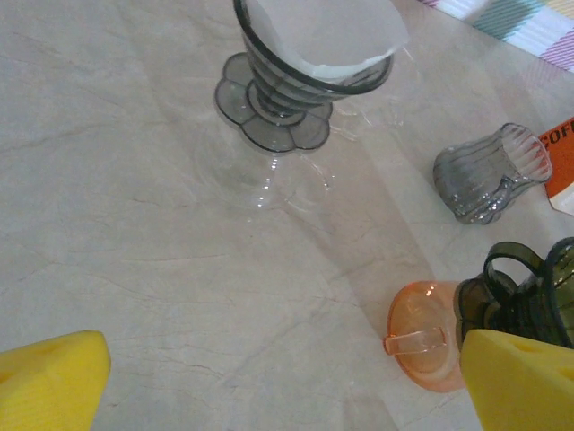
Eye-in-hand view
<question>Does a push to the left in the image carry the orange dripper near (417, 337) away from or toward the grey dripper near (273, 100)?</question>
<answer>Toward.</answer>
<question>If the items were numbered upward starting from the bottom of the picture, which of the orange dripper near (417, 337) or the grey dripper near (273, 100) gets the smaller number?</question>
<answer>The orange dripper.</answer>
<question>Turning the picture a quarter turn counterclockwise, is the grey dripper near (273, 100) then above or below the orange dripper near (417, 337)?</question>
<answer>Below.</answer>
